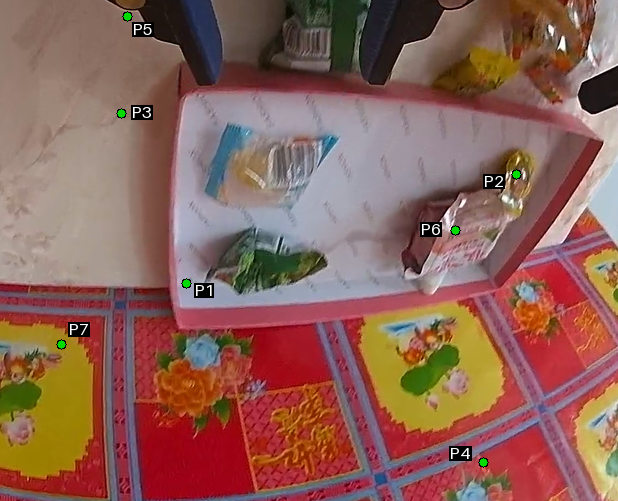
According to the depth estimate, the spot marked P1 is 0.26 m from the camera.
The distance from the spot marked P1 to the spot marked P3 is 0.13 m.
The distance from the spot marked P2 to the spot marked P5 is 0.25 m.
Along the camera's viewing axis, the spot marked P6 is 0.24 m out.
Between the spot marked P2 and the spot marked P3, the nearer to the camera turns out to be the spot marked P3.
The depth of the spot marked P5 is 0.13 m.
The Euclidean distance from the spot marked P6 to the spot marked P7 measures 0.26 m.
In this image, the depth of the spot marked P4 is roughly 0.23 m.
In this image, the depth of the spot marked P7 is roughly 0.22 m.
